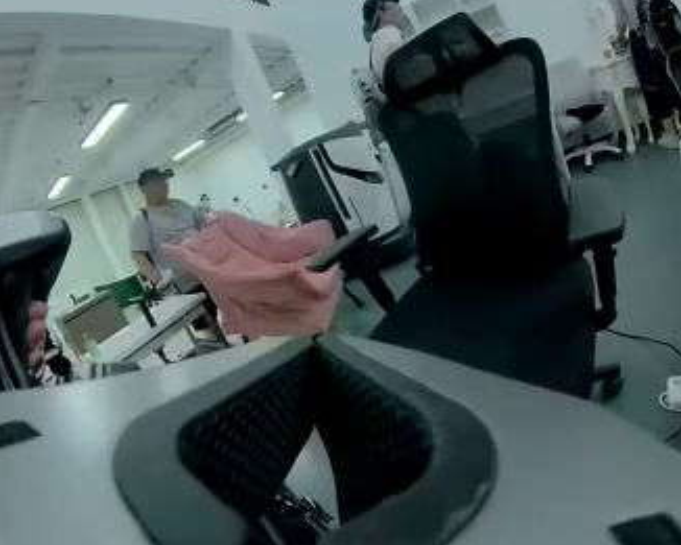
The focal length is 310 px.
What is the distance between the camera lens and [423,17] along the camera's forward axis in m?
1.993

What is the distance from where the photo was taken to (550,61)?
6.119 ft

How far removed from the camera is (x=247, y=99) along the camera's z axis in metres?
2.287

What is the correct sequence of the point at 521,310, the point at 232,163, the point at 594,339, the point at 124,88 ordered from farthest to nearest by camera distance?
the point at 232,163 > the point at 124,88 > the point at 521,310 > the point at 594,339

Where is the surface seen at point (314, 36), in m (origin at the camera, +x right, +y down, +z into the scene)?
(-0.235, -2.281, 2.497)

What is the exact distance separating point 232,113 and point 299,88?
49.84 inches

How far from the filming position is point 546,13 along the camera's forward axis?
1683mm

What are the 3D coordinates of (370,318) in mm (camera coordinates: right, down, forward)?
(161, 247, 1738)

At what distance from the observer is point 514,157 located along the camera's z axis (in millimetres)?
670

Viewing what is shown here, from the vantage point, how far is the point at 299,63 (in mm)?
2714

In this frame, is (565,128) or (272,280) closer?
(272,280)

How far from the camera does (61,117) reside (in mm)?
2306

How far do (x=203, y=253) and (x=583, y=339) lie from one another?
4.775ft

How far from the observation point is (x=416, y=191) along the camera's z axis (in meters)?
0.878

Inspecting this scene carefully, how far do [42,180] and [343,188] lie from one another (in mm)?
4864

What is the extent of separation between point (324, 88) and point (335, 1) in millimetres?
882

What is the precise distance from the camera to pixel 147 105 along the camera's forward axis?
313.8 centimetres

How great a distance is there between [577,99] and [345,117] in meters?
2.074

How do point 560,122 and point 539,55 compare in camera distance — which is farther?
point 560,122

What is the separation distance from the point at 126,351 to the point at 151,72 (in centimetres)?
278.3

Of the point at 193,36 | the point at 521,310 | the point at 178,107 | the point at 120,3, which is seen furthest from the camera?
the point at 178,107

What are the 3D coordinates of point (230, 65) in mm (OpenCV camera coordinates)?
(-943, -1719, 2186)

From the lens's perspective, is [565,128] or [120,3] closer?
[120,3]
